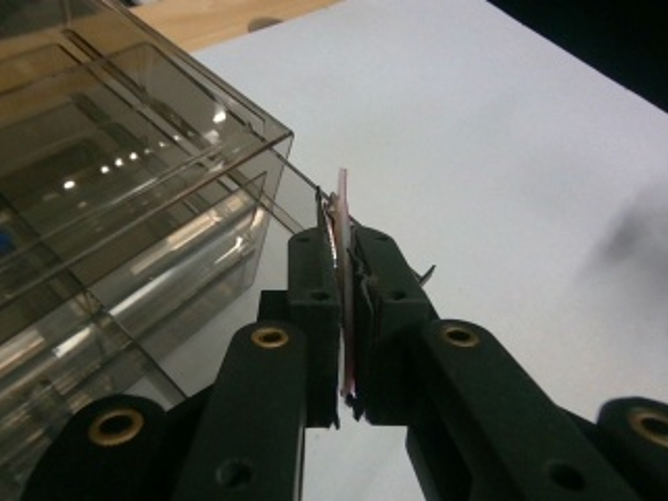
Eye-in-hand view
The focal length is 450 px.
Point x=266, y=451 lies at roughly 5 cm from the camera.
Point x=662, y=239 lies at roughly 36 cm from the camera.
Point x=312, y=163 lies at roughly 30 cm from the camera.
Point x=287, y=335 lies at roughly 7 cm from the camera.
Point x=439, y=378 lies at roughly 7 cm from the camera.
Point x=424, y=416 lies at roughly 7 cm from the camera.
